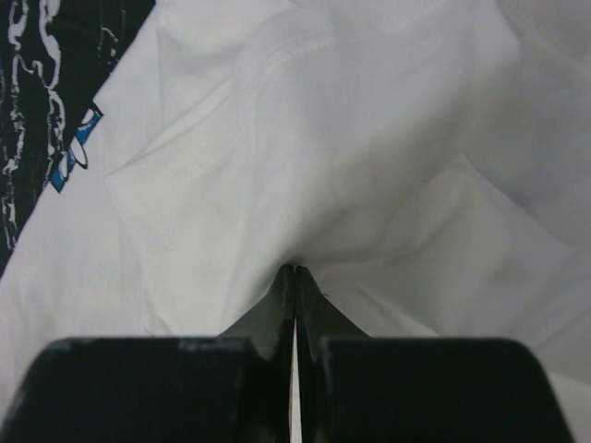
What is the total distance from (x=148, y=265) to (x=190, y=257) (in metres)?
0.030

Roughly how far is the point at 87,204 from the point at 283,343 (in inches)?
8.98

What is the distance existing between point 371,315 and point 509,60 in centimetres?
10.4

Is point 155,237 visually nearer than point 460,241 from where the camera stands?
No

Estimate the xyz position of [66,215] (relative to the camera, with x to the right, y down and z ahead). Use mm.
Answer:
(-169, -7, 259)

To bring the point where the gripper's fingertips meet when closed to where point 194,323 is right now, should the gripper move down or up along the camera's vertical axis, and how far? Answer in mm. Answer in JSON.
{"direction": "down", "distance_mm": 30}

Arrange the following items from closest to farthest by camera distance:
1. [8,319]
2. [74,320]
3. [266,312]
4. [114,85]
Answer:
[266,312]
[114,85]
[74,320]
[8,319]

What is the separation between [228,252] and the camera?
0.167 m

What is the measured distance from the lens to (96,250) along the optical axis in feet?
0.813

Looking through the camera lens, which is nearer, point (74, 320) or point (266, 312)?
point (266, 312)

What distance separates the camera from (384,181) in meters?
0.132

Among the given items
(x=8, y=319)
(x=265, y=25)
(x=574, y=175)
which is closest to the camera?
(x=574, y=175)

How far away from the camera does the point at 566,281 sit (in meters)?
0.127

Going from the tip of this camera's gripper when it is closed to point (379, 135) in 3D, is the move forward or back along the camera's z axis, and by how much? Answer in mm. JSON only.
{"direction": "back", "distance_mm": 24}

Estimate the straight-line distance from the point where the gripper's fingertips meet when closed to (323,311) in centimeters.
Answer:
5.5

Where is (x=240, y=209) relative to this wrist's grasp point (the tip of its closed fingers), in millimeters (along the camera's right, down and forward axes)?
(-25, -26, 14)

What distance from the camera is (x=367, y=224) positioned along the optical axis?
0.140 m

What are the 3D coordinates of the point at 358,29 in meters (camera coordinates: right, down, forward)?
(0.023, -0.077, 0.141)

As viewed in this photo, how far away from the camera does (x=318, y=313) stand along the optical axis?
93 mm

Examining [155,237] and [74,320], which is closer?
[155,237]

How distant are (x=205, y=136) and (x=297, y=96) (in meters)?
0.056

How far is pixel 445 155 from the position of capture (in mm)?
131

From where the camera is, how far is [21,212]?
28.8 centimetres

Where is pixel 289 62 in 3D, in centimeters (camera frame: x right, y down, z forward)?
(-0.4, -6.6, 14.6)

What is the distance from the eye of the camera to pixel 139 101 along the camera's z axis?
212 mm

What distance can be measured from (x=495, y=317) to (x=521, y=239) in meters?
0.031

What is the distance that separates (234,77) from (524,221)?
137 millimetres
